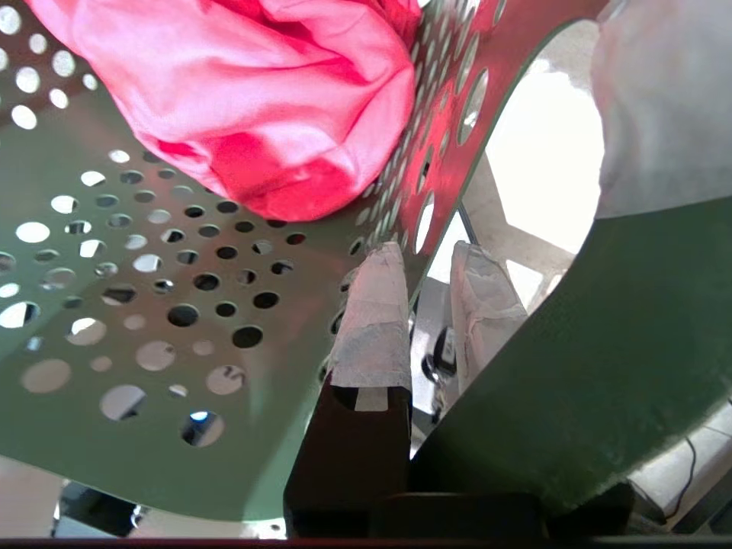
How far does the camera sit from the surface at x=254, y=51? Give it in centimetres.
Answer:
23.9 cm.
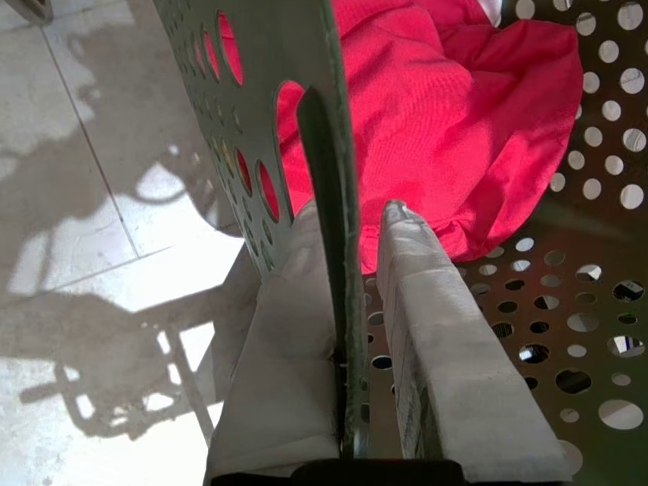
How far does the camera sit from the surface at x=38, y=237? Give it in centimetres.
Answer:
74.0 cm.
